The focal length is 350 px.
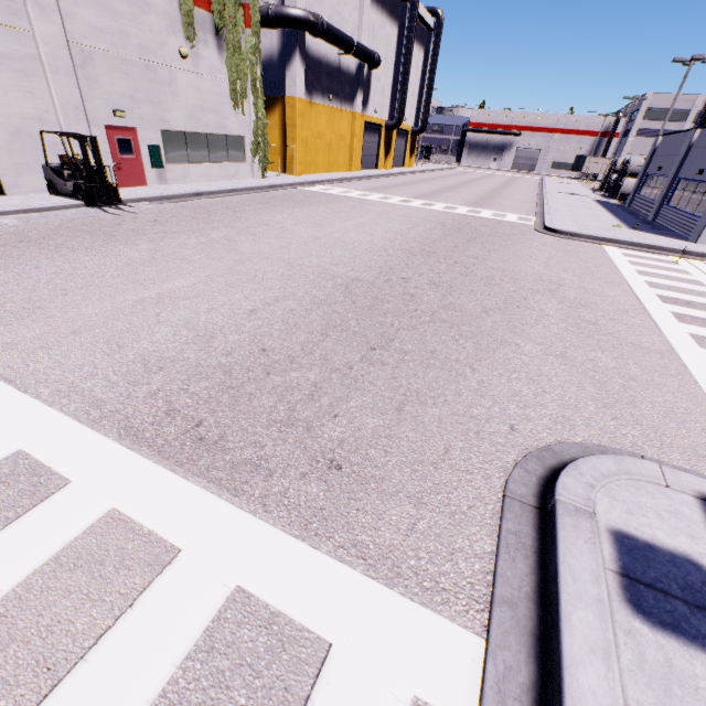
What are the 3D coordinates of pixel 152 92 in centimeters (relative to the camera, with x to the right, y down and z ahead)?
(-907, -1181, 1598)

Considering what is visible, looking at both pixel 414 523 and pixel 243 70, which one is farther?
pixel 243 70

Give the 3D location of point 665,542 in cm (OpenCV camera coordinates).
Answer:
(269, 163, 304)

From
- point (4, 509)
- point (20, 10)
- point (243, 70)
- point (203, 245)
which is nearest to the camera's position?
point (4, 509)

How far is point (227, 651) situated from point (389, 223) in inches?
609

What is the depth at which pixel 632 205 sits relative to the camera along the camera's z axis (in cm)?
2819

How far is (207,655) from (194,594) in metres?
0.43

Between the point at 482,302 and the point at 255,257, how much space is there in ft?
20.0

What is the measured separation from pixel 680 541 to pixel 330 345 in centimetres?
467

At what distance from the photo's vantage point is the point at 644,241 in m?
15.6

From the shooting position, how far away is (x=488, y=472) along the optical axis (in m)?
3.88

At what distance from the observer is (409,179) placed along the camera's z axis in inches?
1452

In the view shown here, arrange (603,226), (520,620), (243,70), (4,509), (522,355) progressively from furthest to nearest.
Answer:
(243,70), (603,226), (522,355), (4,509), (520,620)

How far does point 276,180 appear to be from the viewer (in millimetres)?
23625

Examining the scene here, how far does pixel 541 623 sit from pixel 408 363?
3618mm

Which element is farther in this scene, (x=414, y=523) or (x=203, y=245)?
(x=203, y=245)

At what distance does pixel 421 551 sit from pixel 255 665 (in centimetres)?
149

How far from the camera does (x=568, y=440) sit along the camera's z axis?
14.5 ft

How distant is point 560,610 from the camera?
2496mm

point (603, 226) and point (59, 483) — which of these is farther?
point (603, 226)

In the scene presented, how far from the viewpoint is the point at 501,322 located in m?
7.37

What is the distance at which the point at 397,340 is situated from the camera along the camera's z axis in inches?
249

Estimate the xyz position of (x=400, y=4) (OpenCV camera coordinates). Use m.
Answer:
(4.80, -34.85, 35.34)
